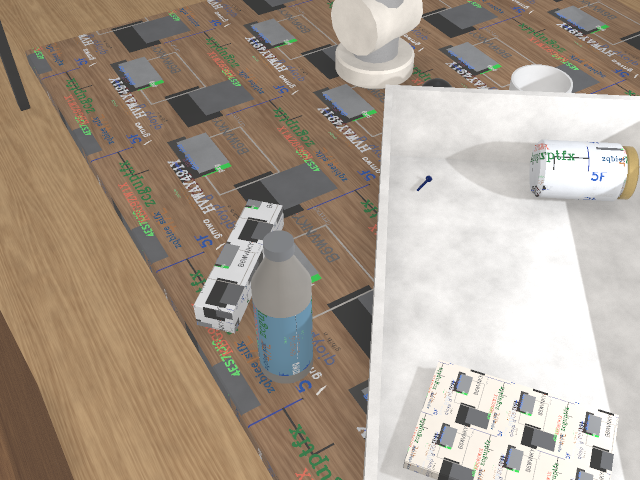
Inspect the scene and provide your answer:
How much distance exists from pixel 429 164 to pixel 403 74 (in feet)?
0.71

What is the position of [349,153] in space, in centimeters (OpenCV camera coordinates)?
(4.5, -13.1, 110.5)

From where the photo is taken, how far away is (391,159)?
1.09 meters

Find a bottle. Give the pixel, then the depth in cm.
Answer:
(283,311), 72.7 cm

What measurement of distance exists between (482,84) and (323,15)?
14.09 inches

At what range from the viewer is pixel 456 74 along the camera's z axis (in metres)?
1.25

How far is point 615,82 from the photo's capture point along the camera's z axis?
4.048ft

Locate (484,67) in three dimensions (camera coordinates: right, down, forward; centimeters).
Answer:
(28.5, -29.9, 126.9)

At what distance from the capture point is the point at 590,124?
1024 millimetres

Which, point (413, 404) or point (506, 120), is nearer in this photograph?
point (413, 404)

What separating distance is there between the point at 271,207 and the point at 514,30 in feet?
2.21

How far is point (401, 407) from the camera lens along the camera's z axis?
79.1 cm

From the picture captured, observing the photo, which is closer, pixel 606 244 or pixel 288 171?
pixel 606 244

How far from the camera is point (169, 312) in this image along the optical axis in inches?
80.78

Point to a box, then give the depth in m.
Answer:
(237, 267), 0.891 m

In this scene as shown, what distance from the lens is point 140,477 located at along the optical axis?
5.594 ft

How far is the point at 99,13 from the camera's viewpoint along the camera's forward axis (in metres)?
3.26

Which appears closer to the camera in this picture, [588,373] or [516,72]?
[588,373]

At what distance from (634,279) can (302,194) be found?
452 mm
